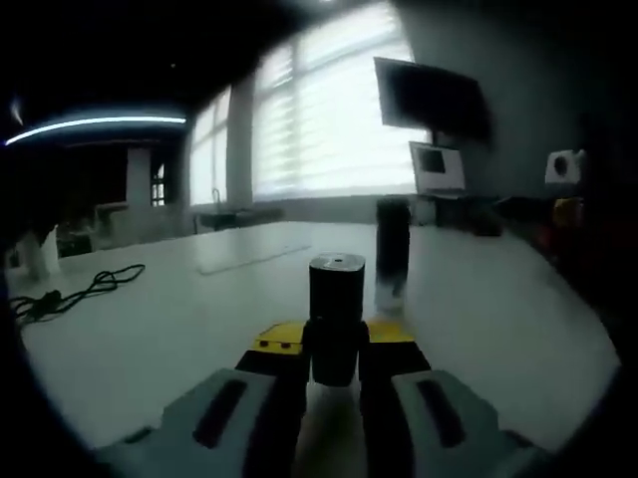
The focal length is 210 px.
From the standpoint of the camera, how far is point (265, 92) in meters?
1.838

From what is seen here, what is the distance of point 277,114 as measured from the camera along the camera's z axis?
176.8 cm

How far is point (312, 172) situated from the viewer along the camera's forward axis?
5.304 ft

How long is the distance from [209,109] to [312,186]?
266.7cm

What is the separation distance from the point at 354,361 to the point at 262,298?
20.2 centimetres

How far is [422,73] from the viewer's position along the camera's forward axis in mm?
711

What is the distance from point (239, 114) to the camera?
7.054ft

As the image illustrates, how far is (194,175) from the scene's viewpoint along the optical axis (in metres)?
3.168

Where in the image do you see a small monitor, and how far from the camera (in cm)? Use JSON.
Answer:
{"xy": [436, 167], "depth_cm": 87.4}

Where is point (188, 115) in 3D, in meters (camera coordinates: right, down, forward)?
(-2.558, -2.179, 2.905)

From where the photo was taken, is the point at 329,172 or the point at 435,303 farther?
the point at 329,172

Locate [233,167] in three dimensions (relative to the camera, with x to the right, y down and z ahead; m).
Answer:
(-1.108, -0.767, 2.310)

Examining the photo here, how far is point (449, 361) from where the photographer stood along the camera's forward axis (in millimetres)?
129

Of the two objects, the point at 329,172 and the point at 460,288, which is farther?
the point at 329,172

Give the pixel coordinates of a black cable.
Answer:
[80,291]

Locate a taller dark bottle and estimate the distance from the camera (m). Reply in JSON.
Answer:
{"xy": [393, 254], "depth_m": 0.199}

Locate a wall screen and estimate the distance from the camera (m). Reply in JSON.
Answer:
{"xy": [430, 95], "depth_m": 0.737}

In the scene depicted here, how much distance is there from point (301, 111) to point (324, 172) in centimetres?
62.4

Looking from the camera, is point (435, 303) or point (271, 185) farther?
point (271, 185)

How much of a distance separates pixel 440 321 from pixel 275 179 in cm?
188.5

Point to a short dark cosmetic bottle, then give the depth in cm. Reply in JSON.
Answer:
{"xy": [336, 309], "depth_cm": 9.4}

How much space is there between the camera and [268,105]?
1.832m
